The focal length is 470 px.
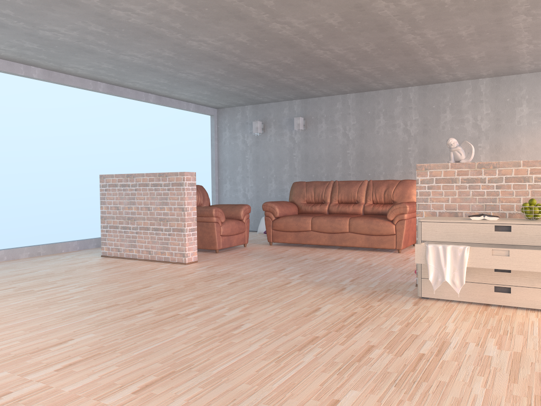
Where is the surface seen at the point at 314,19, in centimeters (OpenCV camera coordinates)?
(42, -175, 449)

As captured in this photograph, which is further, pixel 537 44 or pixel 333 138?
pixel 333 138

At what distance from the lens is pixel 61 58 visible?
5.71 metres

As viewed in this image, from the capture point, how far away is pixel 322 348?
254cm

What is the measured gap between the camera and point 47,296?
3.84m

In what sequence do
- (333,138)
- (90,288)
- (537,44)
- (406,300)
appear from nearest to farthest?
(406,300)
(90,288)
(537,44)
(333,138)

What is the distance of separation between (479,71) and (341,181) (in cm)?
250

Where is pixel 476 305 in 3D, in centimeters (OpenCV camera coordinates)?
(150, 74, 340)

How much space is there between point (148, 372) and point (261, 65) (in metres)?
4.75

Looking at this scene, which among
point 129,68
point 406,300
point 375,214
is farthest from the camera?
point 375,214

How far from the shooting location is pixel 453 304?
3437mm

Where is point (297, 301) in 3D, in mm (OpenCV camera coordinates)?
(208, 750, 3586)

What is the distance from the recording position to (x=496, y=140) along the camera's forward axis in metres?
6.99

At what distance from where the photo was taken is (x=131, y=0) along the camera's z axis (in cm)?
397

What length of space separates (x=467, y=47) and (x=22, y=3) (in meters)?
4.64

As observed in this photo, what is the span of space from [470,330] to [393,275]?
5.81ft

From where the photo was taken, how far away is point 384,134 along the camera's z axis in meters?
7.83

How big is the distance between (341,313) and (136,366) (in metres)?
1.48

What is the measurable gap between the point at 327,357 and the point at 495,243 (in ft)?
5.51

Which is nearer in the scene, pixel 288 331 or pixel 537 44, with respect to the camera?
pixel 288 331

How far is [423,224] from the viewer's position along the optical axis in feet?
11.7

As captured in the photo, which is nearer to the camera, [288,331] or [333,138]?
[288,331]

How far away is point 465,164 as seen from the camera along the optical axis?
3825mm
